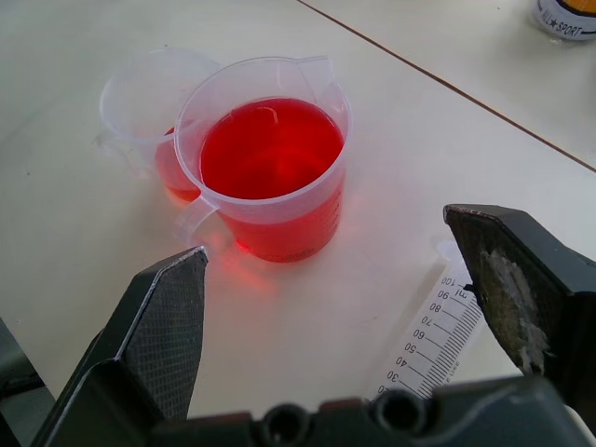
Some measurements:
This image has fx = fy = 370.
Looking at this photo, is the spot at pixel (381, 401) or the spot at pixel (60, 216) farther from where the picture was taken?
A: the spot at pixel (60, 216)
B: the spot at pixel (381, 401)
A
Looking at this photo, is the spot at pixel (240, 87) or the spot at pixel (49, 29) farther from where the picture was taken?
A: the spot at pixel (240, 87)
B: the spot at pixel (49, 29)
B
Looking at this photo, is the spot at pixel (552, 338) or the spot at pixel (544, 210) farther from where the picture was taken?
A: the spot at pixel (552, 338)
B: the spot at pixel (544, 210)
B
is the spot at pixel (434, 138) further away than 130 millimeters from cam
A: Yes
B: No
A
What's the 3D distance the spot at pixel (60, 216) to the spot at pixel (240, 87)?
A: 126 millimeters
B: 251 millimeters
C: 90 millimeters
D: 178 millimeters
D
